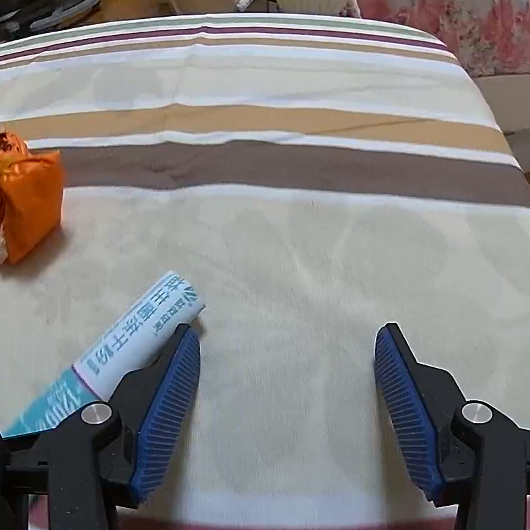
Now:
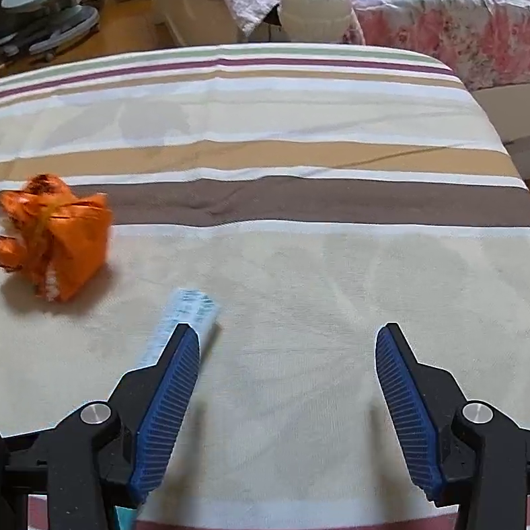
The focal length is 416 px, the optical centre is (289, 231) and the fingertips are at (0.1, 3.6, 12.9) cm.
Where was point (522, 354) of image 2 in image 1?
[508, 343]
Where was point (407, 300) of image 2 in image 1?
[379, 277]
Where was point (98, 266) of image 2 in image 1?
[51, 227]
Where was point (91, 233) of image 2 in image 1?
[41, 191]
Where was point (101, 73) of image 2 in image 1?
[83, 40]
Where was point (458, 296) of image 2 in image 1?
[438, 276]
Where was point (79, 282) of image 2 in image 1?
[29, 243]
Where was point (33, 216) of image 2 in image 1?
out of view
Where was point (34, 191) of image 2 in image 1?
out of view
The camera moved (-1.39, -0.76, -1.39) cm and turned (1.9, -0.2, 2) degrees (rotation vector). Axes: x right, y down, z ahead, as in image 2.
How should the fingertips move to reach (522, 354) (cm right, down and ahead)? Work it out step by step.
In image 1: (508, 343)
Lens distortion: too large to triangulate
Depth by eye ≈ 14.0 cm
Right of the camera ≈ 9.2 cm
Down from the camera ≈ 4.9 cm
Offset = (right, down, depth) - fingertips = (9.2, 4.9, 14.0) - (0.1, 3.6, 12.9) = (9.1, 1.3, 1.1) cm
Would closing now pinch that exact spot? no
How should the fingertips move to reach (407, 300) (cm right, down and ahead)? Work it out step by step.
In image 1: (379, 277)
Lens distortion: too large to triangulate
Depth by eye ≈ 15.6 cm
Right of the camera ≈ 4.6 cm
Down from the camera ≈ 2.7 cm
Offset = (right, down, depth) - fingertips = (4.6, 2.7, 15.6) - (0.1, 3.6, 12.9) = (4.5, -0.9, 2.7) cm
Would closing now pinch that exact spot? no
